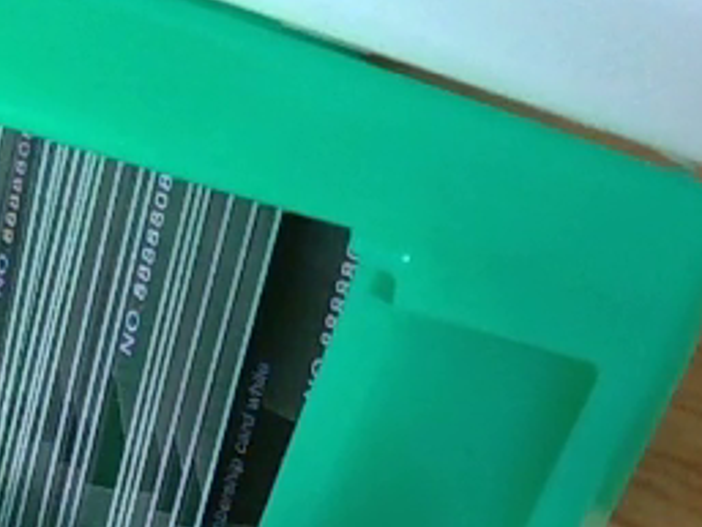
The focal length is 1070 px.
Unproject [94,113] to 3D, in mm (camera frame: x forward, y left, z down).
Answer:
(70, 17, -10)

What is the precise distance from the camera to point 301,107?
0.075 metres

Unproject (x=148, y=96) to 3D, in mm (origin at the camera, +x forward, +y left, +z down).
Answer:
(71, 13, -11)

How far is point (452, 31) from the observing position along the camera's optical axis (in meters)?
0.081

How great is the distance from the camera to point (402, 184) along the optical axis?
0.080 m

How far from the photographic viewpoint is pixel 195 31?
0.234ft

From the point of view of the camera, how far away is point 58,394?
0.138 m

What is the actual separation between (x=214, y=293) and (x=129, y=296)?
0.013 metres

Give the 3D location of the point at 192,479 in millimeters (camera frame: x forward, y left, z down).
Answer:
(127, 19, 26)

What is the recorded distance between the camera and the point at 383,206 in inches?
3.14

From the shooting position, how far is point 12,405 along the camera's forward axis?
0.467 feet

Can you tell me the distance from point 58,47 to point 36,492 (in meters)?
0.089

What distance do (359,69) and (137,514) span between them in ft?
0.251

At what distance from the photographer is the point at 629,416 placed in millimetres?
96

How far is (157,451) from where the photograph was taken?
0.130m

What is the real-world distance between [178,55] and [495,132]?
0.97 inches

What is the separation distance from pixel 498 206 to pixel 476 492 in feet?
0.082

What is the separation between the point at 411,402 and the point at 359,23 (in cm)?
3.0
